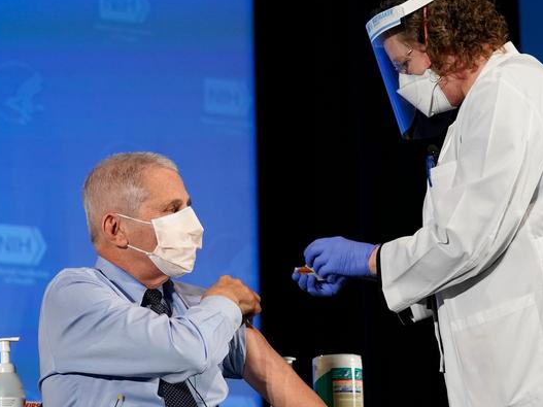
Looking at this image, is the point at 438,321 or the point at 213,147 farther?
the point at 213,147

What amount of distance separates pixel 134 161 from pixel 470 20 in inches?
33.9

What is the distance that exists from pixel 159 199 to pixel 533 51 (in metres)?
3.24

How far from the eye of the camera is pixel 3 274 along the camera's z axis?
575 cm

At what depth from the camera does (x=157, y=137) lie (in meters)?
6.44

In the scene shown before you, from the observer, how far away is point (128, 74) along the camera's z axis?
253 inches

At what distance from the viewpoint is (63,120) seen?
20.1 feet

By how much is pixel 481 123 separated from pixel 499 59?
0.35 metres

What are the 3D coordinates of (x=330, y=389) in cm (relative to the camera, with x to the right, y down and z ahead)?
(15, 47, 524)

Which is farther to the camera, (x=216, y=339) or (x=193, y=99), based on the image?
(x=193, y=99)

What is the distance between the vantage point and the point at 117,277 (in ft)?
15.4

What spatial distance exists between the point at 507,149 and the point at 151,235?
98 centimetres

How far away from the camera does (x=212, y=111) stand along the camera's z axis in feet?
22.1

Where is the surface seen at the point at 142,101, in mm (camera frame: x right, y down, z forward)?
(-397, -315, 6453)

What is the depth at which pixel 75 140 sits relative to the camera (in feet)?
20.1

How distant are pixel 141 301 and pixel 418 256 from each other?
706mm

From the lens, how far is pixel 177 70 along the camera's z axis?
6.65 meters

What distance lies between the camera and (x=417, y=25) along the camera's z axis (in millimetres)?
4709

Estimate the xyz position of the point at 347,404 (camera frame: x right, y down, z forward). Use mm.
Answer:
(189, 499, 5186)

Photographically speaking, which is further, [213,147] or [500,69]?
[213,147]

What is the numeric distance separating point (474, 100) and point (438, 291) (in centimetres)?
41
